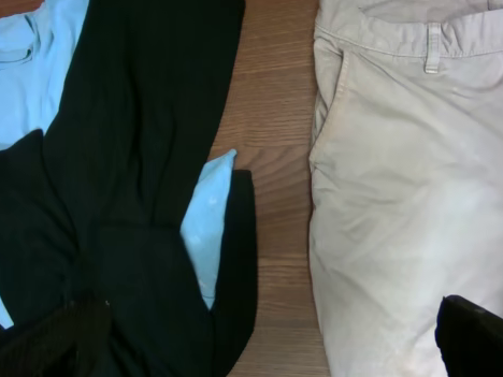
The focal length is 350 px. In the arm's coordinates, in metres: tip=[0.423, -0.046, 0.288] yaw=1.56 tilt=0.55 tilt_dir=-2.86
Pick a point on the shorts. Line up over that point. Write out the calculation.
Shorts: pixel (433, 206)
Where the gripper would land: (317, 233)
Gap right in the image ≈ 0.122 m
Gap up in the image ≈ 0.030 m
Image right, in the arm's axes = (cos(yaw), sin(yaw)) = (cos(1.56), sin(1.56)) = (0.011, 1.000)
Image up, in the arm's axes = (-sin(yaw), cos(yaw)) = (-1.000, 0.011)
Move = gap right × image right + gap up × image up = 0.122 × (0.011, 1.000) + 0.030 × (-1.000, 0.011) = (-0.029, 0.122) m
New position = tip + move = (0.423, -0.046) + (-0.029, 0.122) = (0.394, 0.076) m
Length of the move = √((-0.029)² + 0.122²) = 0.125 m
Lined up already (within 0.02 m)? 0.125 ≥ 0.02, so no
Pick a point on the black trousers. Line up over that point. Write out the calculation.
Black trousers: pixel (133, 184)
Where the gripper would land: (317, 233)
Gap right in the image ≈ -0.205 m
Gap up in the image ≈ 0.053 m
Image right, in the arm's axes = (cos(yaw), sin(yaw)) = (cos(1.56), sin(1.56)) = (0.011, 1.000)
Image up, in the arm's axes = (-sin(yaw), cos(yaw)) = (-1.000, 0.011)
Move = gap right × image right + gap up × image up = -0.205 × (0.011, 1.000) + 0.053 × (-1.000, 0.011) = (-0.055, -0.204) m
New position = tip + move = (0.423, -0.046) + (-0.055, -0.204) = (0.368, -0.250) m
Length of the move = √((-0.055)² + (-0.204)²) = 0.211 m
Lined up already (within 0.02 m)? 0.211 ≥ 0.02, so no
